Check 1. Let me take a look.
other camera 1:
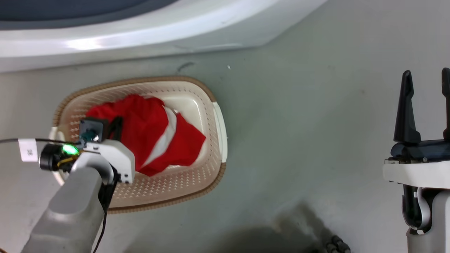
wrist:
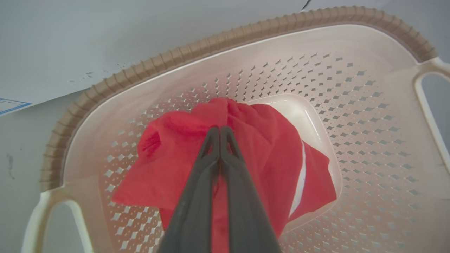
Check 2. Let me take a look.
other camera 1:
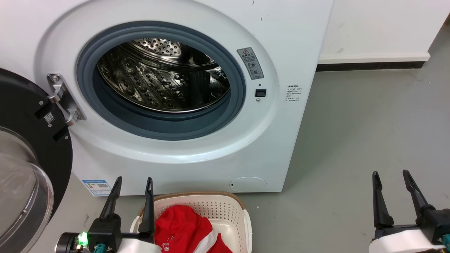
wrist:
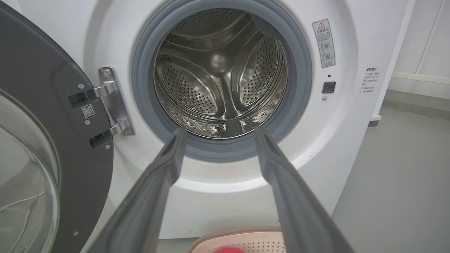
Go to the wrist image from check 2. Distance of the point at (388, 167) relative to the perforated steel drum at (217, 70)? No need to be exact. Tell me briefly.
Somewhere around 89 cm.

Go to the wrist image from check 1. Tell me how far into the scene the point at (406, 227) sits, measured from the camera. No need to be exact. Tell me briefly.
Approximately 16 cm.

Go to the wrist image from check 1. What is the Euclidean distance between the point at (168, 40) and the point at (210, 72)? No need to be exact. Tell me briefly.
8 cm

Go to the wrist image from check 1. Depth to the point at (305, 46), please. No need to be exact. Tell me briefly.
15 cm from the camera.

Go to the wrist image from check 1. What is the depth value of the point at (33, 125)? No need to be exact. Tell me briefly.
The point at (33, 125) sits about 28 cm away.

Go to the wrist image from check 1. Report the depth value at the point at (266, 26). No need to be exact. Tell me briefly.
Close to 12 cm.

